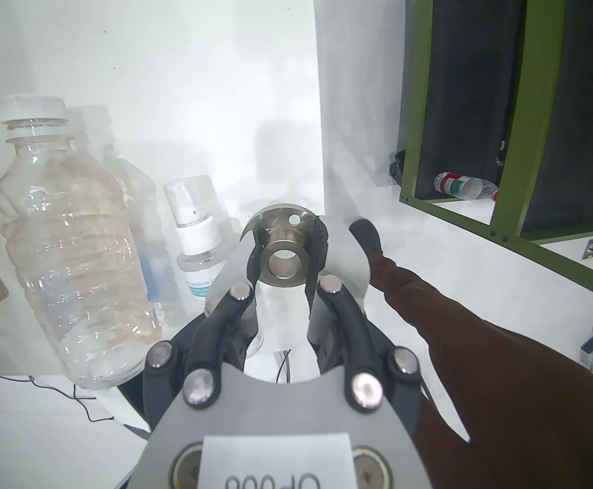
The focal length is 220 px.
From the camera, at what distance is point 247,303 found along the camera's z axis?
0.081 metres

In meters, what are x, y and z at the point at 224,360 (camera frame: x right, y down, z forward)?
(-0.019, 0.038, 0.068)

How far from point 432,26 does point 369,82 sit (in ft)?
0.668

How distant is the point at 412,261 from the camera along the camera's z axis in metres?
0.919

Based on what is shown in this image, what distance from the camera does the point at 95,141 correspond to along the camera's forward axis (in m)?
0.139

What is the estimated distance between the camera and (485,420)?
0.285 metres

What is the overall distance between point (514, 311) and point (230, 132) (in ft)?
5.455

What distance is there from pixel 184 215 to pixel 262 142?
0.077 meters

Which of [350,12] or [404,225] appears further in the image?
[404,225]

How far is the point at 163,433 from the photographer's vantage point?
49 mm

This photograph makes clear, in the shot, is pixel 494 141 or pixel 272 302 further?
pixel 494 141

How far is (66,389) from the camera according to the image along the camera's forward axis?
3.429 feet

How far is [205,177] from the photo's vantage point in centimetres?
15.3

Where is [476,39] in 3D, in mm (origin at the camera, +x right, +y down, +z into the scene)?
(514, -534, 519)

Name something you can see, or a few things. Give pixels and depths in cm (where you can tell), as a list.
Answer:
- capped clear plastic bottle (79,260)
- flanged steel bushing (283,266): 12.6 cm
- small clear spray bottle (197,231)

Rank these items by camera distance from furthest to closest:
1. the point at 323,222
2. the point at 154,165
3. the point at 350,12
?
1. the point at 350,12
2. the point at 154,165
3. the point at 323,222

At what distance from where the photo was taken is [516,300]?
3.493 feet

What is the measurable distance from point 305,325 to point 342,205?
0.654m
